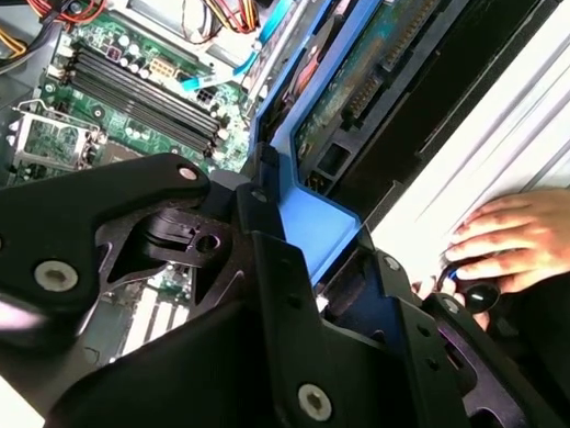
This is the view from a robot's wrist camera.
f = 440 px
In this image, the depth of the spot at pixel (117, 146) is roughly 396 mm.
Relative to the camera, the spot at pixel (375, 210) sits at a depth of 144 mm.
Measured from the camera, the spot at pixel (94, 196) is 85 mm away.
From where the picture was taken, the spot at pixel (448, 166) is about 445 mm away.
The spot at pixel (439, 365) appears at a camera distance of 87 mm.
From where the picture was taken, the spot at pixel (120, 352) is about 395 mm away.
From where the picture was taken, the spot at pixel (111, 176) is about 94 mm away.
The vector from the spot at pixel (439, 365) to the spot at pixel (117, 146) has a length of 372 mm.
